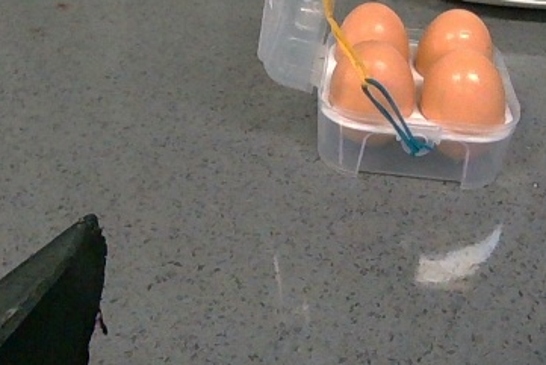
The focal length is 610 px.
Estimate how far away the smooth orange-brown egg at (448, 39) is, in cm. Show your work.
Physical span ≈ 3.8 cm
Edge pixels: (418, 47), (487, 29)
Apparent span = sqrt((487 - 418)^2 + (47 - 29)^2) = 71 px
Depth = focal length * physical span / apparent span = 610 * 3.8 / 71 = 32.6 cm
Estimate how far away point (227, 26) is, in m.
0.46
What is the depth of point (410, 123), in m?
0.29
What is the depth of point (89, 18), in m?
0.46
